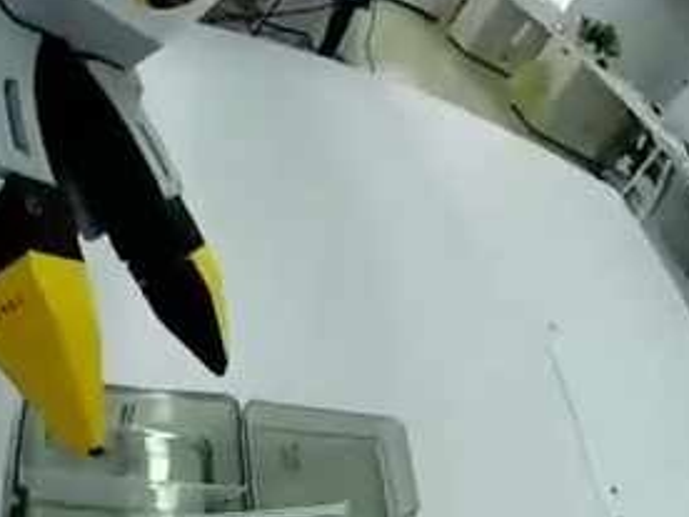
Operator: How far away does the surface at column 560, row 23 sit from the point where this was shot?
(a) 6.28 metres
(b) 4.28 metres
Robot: (b) 4.28 metres
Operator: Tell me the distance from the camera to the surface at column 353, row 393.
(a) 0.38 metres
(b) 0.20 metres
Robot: (a) 0.38 metres
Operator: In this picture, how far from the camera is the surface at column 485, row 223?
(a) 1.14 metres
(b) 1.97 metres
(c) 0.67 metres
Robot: (c) 0.67 metres
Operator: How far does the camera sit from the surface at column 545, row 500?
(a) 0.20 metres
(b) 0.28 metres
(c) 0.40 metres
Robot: (c) 0.40 metres
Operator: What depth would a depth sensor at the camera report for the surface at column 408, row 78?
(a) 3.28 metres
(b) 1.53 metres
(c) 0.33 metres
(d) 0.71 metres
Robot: (a) 3.28 metres
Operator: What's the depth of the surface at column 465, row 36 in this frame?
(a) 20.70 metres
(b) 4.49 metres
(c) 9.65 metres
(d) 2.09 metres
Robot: (b) 4.49 metres
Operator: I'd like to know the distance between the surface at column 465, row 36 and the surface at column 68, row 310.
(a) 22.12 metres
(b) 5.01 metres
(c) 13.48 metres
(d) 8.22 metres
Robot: (b) 5.01 metres
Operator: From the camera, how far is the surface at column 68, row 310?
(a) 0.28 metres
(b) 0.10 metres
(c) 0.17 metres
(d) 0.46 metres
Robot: (b) 0.10 metres
